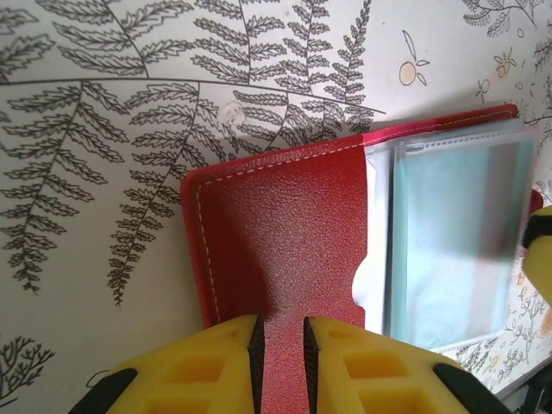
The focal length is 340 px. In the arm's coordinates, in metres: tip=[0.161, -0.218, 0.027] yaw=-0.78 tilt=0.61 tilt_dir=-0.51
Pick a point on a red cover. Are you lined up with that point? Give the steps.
Red cover: pixel (285, 224)
Spot straight below the gripper: (266, 313)
Error right in the image ~ 0.007 m
Error up in the image ~ 0.027 m
Image right, in the arm's axes = (cos(yaw), sin(yaw)) = (cos(-0.78), sin(-0.78)) = (0.711, -0.703)
Image up, in the arm's axes = (-sin(yaw), cos(yaw)) = (0.703, 0.711)
Move = error right * image right + error up * image up = 0.007 * (0.711, -0.703) + 0.027 * (0.703, 0.711) = (0.024, 0.014) m
Goal = tip + move = (0.161, -0.218) + (0.024, 0.014) = (0.185, -0.204) m
Distance to move = sqrt(0.024**2 + 0.014**2) = 0.028 m
Lined up (within 0.02 m)? 0.028 >= 0.02, so no
